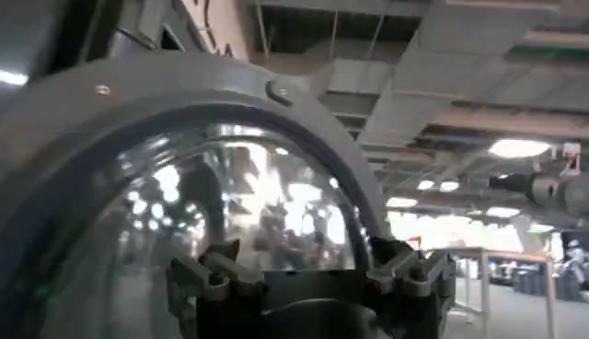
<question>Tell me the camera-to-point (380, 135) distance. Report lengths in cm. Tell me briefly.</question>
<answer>The distance from the camera to point (380, 135) is 723 cm.</answer>
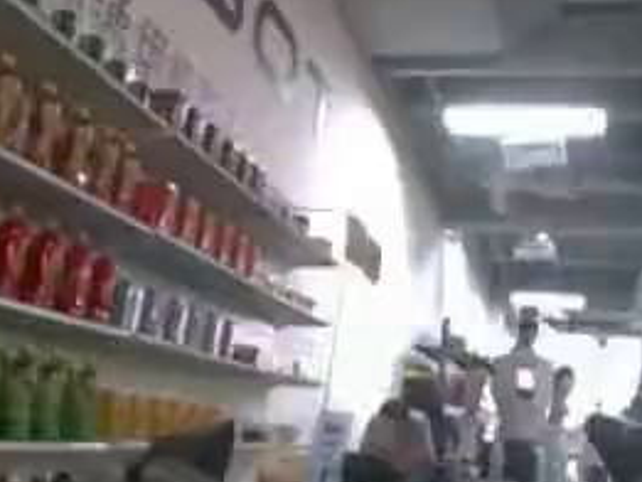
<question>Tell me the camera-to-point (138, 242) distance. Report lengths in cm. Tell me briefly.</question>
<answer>The distance from the camera to point (138, 242) is 255 cm.</answer>
